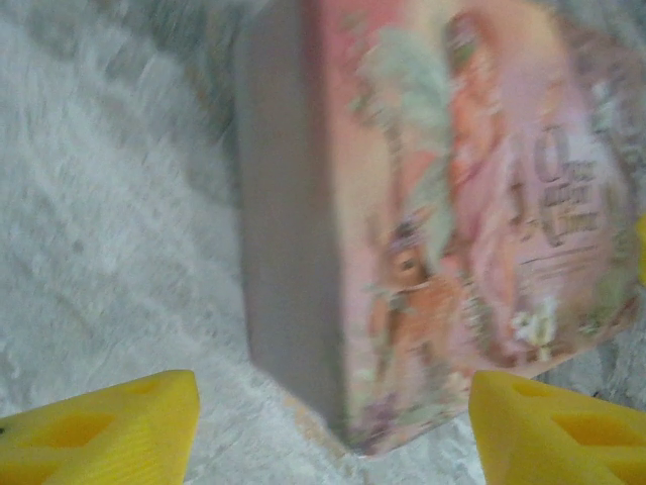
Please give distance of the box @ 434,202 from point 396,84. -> About 4.5 centimetres apart.
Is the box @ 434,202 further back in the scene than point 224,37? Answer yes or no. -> no
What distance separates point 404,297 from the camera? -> Close to 14.2 centimetres.
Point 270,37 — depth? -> Roughly 15.1 centimetres.
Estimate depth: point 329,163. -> Looks like 12.6 centimetres.
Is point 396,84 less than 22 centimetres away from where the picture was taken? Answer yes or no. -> yes
